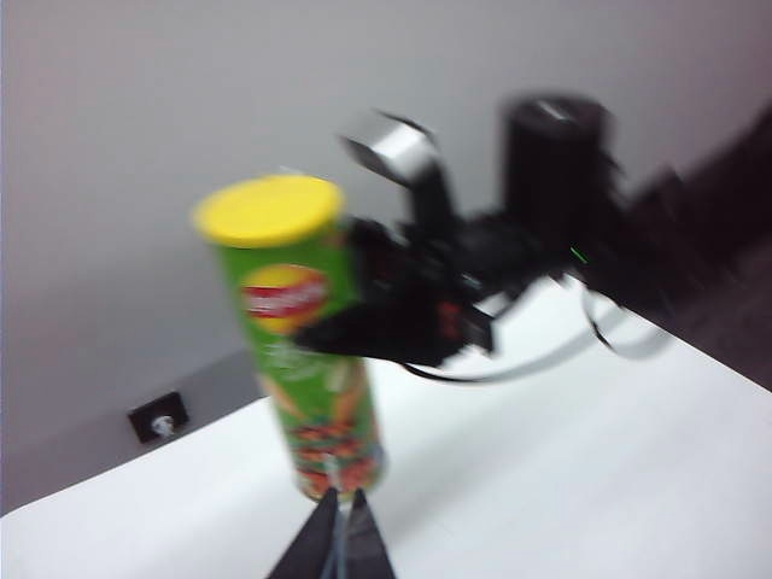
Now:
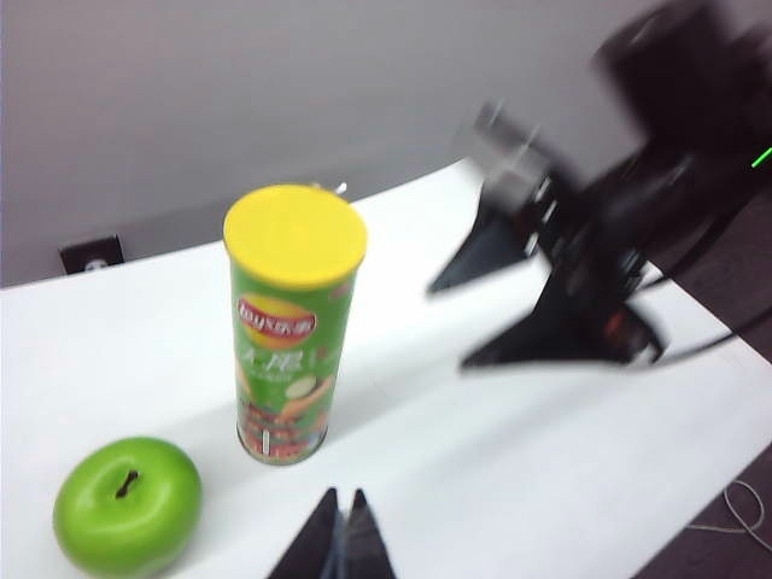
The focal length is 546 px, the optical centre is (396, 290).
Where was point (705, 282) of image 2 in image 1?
[755, 323]
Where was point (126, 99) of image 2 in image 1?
[172, 274]
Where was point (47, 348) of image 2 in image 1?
[130, 530]
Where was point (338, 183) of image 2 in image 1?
hidden
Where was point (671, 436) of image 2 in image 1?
[732, 521]
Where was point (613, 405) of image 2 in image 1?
[668, 499]
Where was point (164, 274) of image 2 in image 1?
[224, 438]
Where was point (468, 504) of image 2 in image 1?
out of view
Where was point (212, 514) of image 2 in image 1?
out of view
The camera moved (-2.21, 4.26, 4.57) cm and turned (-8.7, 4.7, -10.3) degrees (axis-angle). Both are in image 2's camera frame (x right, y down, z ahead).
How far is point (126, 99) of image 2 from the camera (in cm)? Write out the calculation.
In image 1: (172, 274)
Lens distortion: small
With the camera's turn undone = (172, 274) rotated by (8.7, -4.7, 10.3) degrees = (127, 141)
Disparity in y = 141 − 99 = 42 px
Pixels from centre = 141 − 290 = -149 px
Depth = (focal length × move down − pixels from centre × move ahead) / disparity = (546 × 4.26 − (-149) × 4.57) / 42 = (2325.96 − (-680.93)) / 42 = 3006.89 / 42 = 71.6 cm
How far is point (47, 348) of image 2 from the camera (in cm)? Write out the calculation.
In image 1: (130, 530)
Lens distortion: small
With the camera's turn undone = (130, 530) rotated by (8.7, -4.7, 10.3) degrees = (55, 391)
Disparity in y = 391 − 348 = 43 px
Pixels from centre = 391 − 290 = 101 px
Depth = (focal length × move down − pixels from centre × move ahead) / disparity = (546 × 4.26 − 101 × 4.57) / 43 = (2325.96 − 461.57) / 43 = 1864.39 / 43 = 43.4 cm
